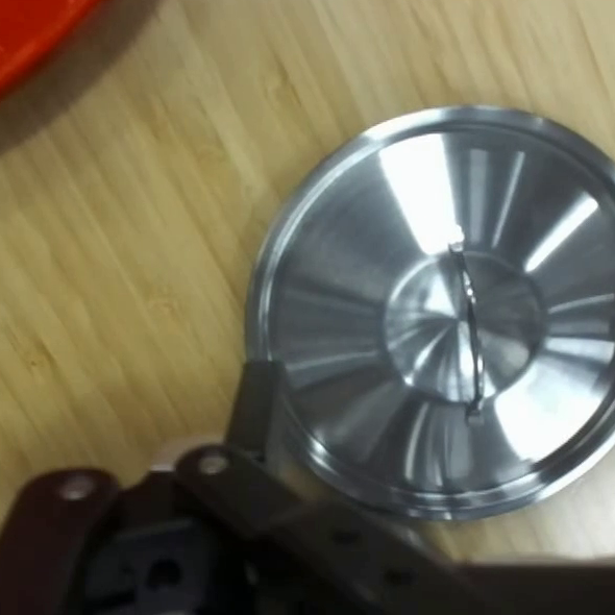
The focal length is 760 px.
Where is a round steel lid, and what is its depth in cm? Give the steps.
Position in the image: (460, 312)
Edges: (457, 106), (457, 518)
Size in pixels = 518 - 106 = 412 px
True size ≈ 12.1 cm
Distance = focal length × true size / size in pixels = 760 × 12.1 / 412 = 22.3 cm
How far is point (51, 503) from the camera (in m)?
0.103
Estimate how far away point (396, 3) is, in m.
0.202
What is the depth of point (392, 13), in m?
0.202
